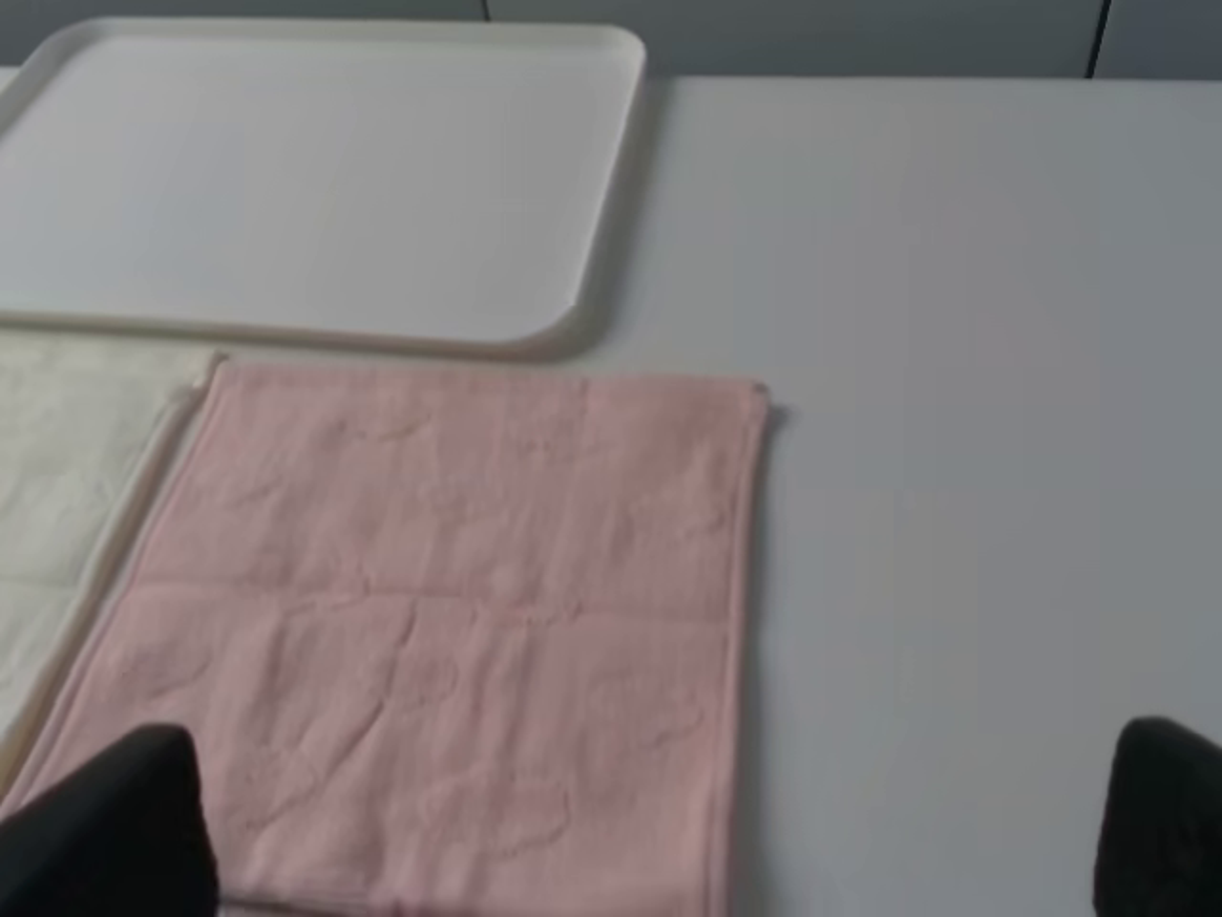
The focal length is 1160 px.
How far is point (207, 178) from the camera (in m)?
0.582
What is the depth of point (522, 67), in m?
0.627
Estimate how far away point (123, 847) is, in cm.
10.1
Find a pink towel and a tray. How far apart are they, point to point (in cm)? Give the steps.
Pink towel: at (461, 619), depth ≈ 41.4 cm
Tray: at (327, 182), depth ≈ 57.6 cm
Gap in the image plane ≈ 21.2 cm
Depth gap = 57.6 - 41.4 = 16.2 cm
Total distance = sqrt(gap in the image plane^2 + depth gap^2) = sqrt(21.2^2 + 16.2^2) = 26.7 cm
